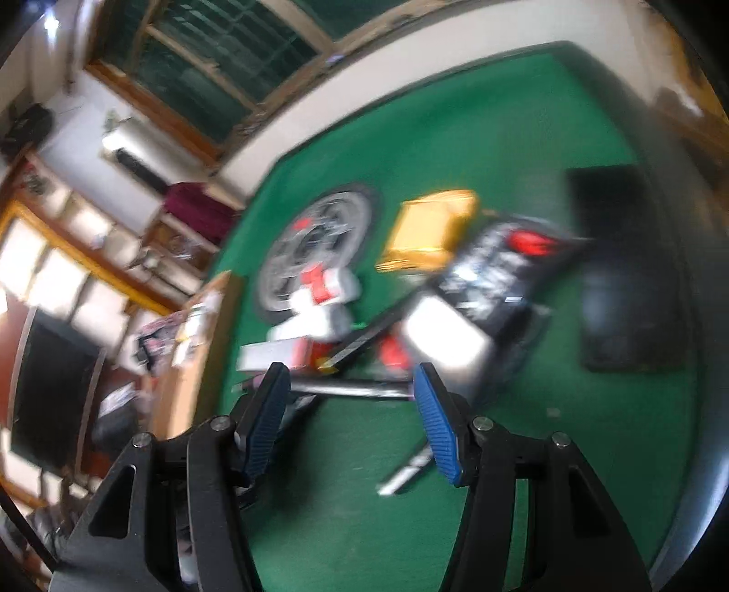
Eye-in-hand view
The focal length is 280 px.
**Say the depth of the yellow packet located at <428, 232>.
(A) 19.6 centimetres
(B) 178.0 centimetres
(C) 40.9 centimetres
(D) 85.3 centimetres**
(A) 19.6 centimetres

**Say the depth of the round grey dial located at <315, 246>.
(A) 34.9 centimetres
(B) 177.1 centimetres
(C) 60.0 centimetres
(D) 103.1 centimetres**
(A) 34.9 centimetres

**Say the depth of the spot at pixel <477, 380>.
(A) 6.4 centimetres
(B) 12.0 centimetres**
(B) 12.0 centimetres

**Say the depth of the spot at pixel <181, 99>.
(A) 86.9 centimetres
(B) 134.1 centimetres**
(B) 134.1 centimetres

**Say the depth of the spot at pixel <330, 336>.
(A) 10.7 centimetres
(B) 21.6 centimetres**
(B) 21.6 centimetres

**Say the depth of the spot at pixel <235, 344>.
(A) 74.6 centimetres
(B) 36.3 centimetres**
(B) 36.3 centimetres

